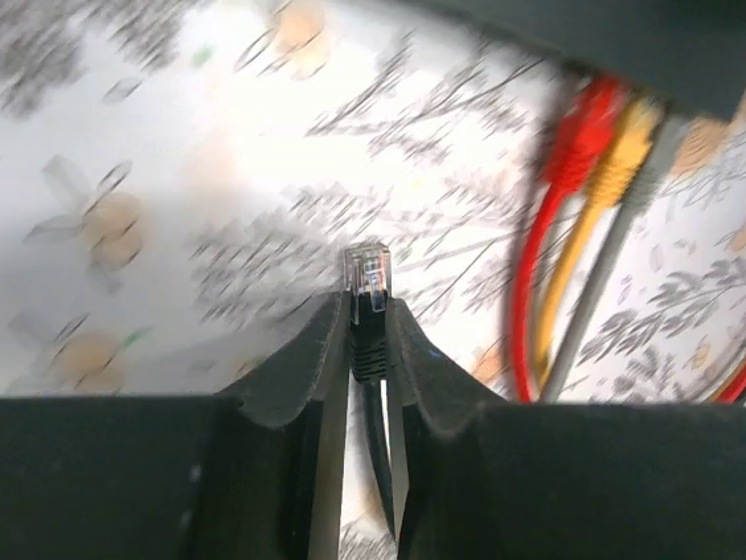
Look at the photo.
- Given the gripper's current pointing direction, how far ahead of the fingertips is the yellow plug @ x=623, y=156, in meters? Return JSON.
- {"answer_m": 0.038}
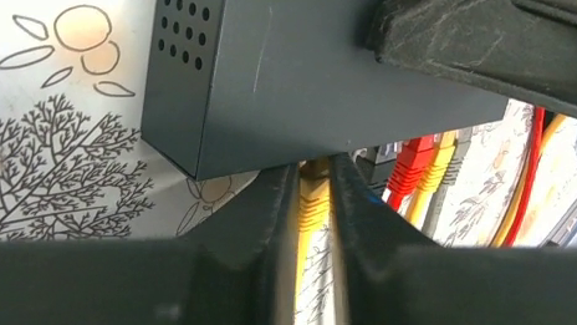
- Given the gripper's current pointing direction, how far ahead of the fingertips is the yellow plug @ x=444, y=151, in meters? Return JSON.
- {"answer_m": 0.030}
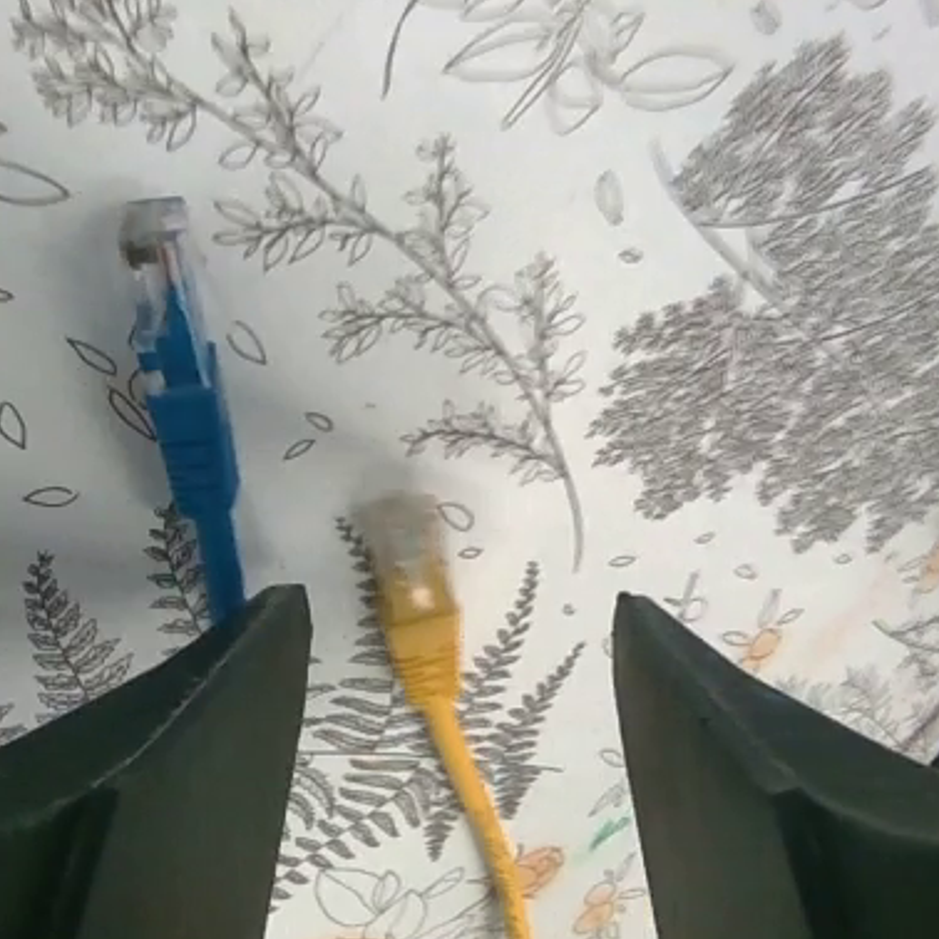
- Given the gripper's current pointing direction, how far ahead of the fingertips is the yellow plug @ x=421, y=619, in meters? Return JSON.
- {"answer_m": 0.014}
